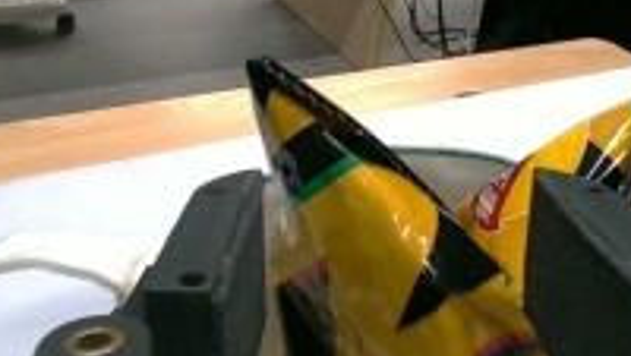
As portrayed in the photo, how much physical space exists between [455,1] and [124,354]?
1920 mm

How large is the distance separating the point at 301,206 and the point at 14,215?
30.1 cm

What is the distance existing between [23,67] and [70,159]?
1379 mm

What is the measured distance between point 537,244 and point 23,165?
15.77 inches

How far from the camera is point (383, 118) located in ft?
1.676

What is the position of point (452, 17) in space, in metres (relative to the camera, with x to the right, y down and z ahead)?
(0.381, -0.446, 1.901)

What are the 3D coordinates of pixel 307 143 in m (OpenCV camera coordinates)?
(-0.001, -0.006, 0.112)

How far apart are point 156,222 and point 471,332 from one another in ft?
0.969

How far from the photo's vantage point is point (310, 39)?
2.024 meters

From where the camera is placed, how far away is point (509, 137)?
510 millimetres

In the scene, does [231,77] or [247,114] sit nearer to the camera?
[247,114]

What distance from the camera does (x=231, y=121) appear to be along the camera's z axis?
51.2cm

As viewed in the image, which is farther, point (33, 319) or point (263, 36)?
point (263, 36)

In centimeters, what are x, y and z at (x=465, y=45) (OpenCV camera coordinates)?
(41.7, -36.8, 190.5)

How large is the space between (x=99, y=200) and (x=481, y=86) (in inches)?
14.16

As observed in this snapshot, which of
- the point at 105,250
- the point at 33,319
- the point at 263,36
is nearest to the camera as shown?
the point at 105,250

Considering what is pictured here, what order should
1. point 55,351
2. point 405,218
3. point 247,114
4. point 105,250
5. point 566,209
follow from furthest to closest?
1. point 247,114
2. point 105,250
3. point 405,218
4. point 566,209
5. point 55,351

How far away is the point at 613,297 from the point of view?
0.248 ft

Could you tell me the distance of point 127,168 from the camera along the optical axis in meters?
0.422

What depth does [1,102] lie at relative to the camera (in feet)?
5.096

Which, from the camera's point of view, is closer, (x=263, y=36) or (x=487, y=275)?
(x=487, y=275)

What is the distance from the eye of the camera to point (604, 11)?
1586 millimetres

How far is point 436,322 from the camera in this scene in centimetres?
11.1
